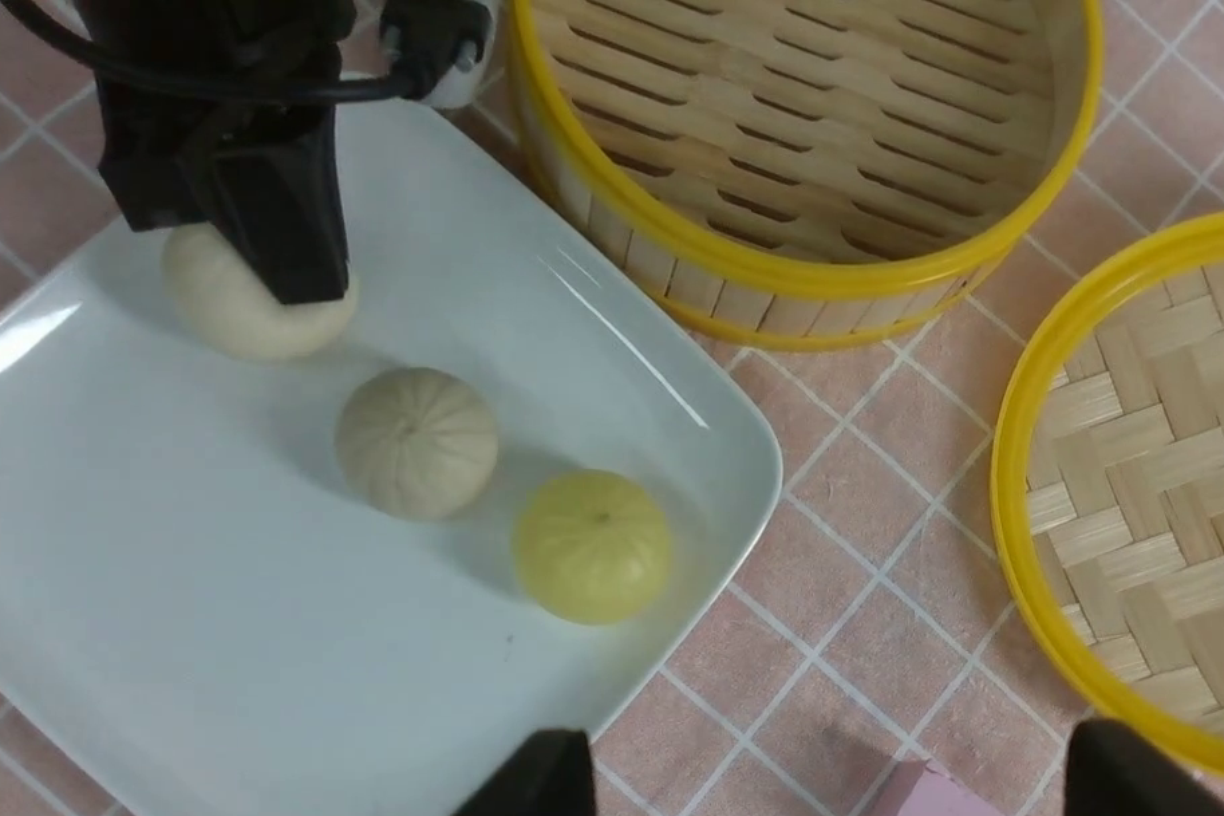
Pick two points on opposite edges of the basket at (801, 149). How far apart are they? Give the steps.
True span ~ 19.9 cm
Edges: (534, 173), (1069, 173)
Span in pixels = 1069 - 534 = 535 px
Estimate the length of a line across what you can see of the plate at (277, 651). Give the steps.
True span ~ 24.4 cm
Edges: (65, 751), (579, 236)
Span in pixels = sqrt((579 - 65)**2 + (751 - 236)**2) = 728 px
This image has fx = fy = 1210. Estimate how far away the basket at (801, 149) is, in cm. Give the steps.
Depth = focal length * true span / span in pixels = 1210 * 19.9 / 535 = 45.0 cm
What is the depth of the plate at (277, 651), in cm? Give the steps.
Depth = focal length * true span / span in pixels = 1210 * 24.4 / 728 = 40.6 cm
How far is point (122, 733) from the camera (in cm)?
39.9
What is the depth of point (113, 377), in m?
0.425
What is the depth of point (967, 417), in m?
0.494
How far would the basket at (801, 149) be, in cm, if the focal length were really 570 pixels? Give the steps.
Depth = focal length * true span / span in pixels = 570 * 19.9 / 535 = 21.2 cm
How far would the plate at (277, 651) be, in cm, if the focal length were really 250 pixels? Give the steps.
Depth = focal length * true span / span in pixels = 250 * 24.4 / 728 = 8.4 cm
